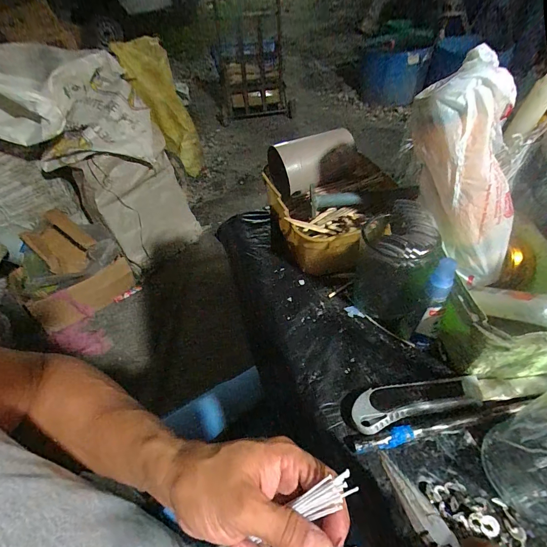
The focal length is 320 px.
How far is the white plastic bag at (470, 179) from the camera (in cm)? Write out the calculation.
Opposite edges: (480, 43), (474, 285)
True size ≈ 24.5 cm
Apparent size = √((480 - 474)² + (285 - 43)²) = 242 px
Distance from the camera = focal length · true size / apparent size = 320 · 24.5 / 242 = 32.4 cm
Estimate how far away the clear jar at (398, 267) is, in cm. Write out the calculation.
Opposite edges: (420, 203), (361, 311)
True size ≈ 13.1 cm
Apparent size = √((420 - 361)² + (311 - 203)²) = 123 px
Distance from the camera = focal length · true size / apparent size = 320 · 13.1 / 123 = 34.1 cm
